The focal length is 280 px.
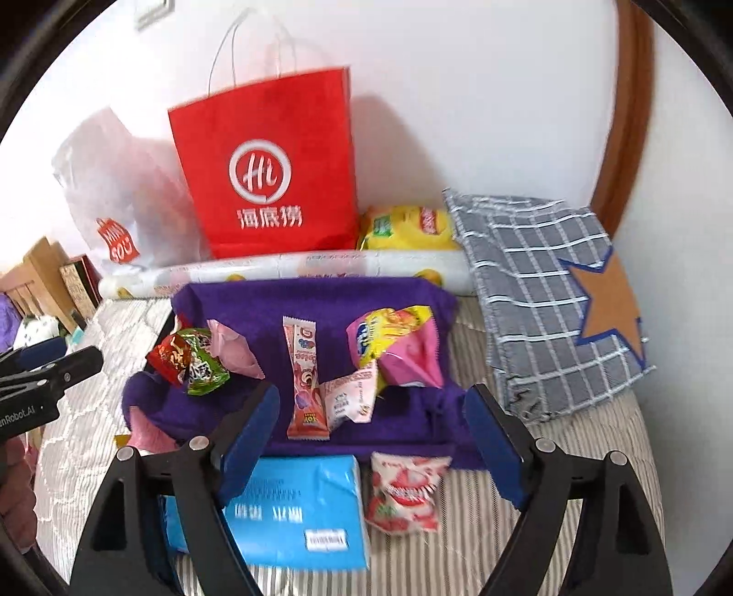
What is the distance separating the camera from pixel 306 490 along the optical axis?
0.16 m

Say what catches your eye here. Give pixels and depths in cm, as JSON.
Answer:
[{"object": "green packet", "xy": [204, 374], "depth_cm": 23.8}, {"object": "purple cloth-covered tray", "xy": [321, 298], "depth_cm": 34.0}, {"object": "pink-yellow bag", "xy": [394, 344], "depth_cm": 23.4}, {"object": "checked cloth bag", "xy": [550, 284], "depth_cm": 30.7}, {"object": "long pink stick packet", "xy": [305, 376], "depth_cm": 25.1}, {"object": "red paper bag", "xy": [270, 165], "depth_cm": 28.5}]

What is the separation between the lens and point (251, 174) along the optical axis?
0.29 m

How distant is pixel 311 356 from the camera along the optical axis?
26.8 cm

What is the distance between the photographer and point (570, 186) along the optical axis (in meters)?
0.39

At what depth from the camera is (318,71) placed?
200 millimetres

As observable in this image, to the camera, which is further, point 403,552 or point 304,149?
point 304,149

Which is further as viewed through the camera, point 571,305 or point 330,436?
point 571,305

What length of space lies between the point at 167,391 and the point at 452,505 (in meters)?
0.32

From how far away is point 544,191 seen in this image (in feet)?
1.34

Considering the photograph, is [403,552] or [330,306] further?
[330,306]

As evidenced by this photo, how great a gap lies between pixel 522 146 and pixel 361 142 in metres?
0.26

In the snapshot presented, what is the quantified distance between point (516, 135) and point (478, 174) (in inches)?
3.81

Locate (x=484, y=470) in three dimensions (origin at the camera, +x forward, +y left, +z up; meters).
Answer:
(0.213, -0.101, -0.144)

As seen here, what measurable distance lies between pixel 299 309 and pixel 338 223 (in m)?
0.12

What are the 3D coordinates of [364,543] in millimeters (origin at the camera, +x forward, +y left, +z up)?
(135, 5, -148)

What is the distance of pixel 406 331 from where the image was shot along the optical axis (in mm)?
244

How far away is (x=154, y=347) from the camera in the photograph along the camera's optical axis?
26.0 cm
